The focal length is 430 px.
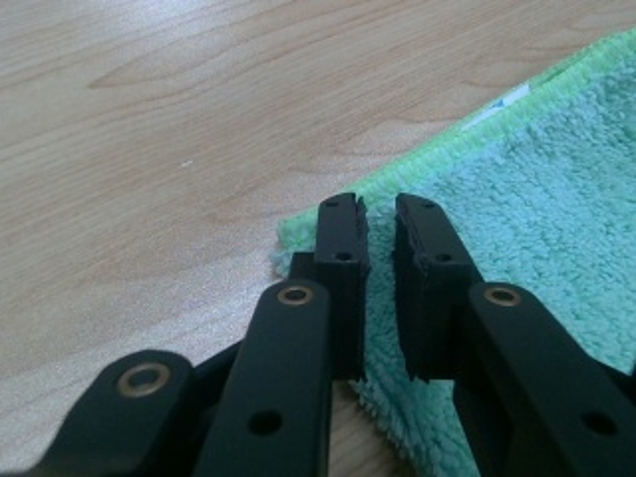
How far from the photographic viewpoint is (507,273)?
0.098 meters

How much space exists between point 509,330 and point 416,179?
5.3cm

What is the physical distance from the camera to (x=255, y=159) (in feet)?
0.406

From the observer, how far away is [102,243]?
11.2 centimetres

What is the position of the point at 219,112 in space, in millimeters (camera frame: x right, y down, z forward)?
(-29, -37, 129)

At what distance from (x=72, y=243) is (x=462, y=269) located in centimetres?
9.4

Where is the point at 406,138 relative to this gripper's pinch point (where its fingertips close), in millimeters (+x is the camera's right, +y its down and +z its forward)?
(9, -33, 19)

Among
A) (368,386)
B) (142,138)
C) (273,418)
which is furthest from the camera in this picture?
(142,138)

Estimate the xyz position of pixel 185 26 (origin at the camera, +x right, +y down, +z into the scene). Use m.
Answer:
(-0.042, -0.068, 0.140)

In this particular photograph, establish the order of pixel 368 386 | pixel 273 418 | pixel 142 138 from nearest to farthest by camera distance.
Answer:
pixel 273 418 < pixel 368 386 < pixel 142 138

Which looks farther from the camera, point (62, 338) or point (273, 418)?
point (62, 338)

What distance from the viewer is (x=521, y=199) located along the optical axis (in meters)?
0.105

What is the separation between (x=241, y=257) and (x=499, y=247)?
6.4 cm

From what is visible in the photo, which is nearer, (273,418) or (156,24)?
(273,418)

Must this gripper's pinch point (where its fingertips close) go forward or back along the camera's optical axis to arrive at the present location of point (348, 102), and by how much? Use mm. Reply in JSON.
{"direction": "forward", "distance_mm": 23}

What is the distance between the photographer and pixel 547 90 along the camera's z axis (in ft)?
0.374

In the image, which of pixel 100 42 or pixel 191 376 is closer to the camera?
pixel 191 376

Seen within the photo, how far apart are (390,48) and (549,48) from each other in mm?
59

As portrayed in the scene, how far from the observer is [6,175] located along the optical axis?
0.385 ft

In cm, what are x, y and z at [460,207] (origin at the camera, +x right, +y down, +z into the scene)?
(3.5, -0.8, 10.4)

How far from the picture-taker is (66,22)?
0.138 meters

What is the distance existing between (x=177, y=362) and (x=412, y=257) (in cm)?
4.4

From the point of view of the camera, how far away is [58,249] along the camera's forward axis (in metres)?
0.111

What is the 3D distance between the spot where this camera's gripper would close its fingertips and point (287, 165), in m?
0.037

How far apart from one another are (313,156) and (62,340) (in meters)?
0.078

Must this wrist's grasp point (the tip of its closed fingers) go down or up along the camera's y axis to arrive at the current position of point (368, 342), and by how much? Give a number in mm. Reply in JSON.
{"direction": "down", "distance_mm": 20}

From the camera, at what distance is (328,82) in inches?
5.35
